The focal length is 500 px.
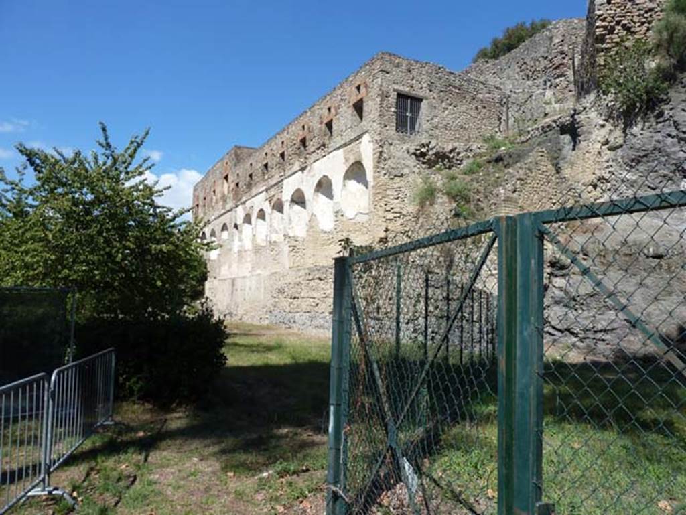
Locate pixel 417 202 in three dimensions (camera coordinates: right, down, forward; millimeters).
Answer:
(2424, -1798, 16516)

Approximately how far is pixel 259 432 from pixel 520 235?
5058mm

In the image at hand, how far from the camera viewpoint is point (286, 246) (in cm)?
2219

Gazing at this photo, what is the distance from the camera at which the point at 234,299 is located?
86.8 ft

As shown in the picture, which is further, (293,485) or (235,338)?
(235,338)

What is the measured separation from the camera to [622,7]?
12844mm

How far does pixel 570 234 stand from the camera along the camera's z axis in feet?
8.76

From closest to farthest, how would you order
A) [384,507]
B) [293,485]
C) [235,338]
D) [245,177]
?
[384,507]
[293,485]
[235,338]
[245,177]

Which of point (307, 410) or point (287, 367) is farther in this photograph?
point (287, 367)

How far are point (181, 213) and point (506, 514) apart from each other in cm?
807

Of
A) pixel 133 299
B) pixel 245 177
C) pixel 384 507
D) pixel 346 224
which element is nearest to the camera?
pixel 384 507

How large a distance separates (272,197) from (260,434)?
19808 millimetres

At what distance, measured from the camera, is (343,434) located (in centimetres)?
350

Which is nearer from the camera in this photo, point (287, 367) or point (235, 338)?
point (287, 367)

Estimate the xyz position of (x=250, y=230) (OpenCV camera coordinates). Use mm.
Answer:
(-5193, -1511, 28438)

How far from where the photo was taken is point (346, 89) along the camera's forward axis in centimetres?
1880

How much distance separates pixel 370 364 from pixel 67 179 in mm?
6661

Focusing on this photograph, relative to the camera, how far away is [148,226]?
8.22 meters

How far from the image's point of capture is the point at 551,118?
1692 cm

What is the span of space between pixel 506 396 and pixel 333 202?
17686 mm

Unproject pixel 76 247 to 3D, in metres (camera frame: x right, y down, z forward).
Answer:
(-4.02, -0.15, 7.60)

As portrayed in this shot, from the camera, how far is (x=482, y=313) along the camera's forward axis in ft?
31.2

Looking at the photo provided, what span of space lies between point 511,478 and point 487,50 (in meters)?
40.8
